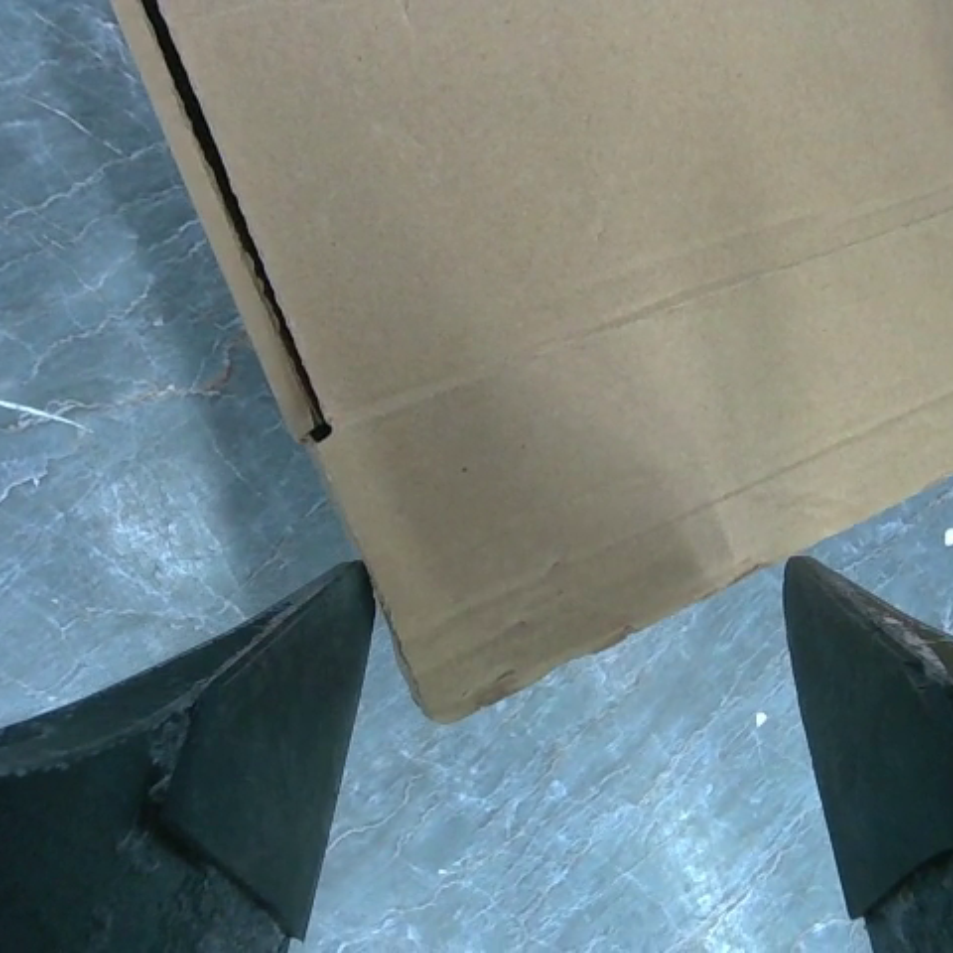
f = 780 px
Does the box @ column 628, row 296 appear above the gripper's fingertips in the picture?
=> yes
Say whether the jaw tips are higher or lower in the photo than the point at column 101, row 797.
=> higher
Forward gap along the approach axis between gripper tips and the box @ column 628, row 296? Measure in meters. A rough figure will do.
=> 0.04
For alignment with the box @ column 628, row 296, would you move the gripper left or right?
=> right
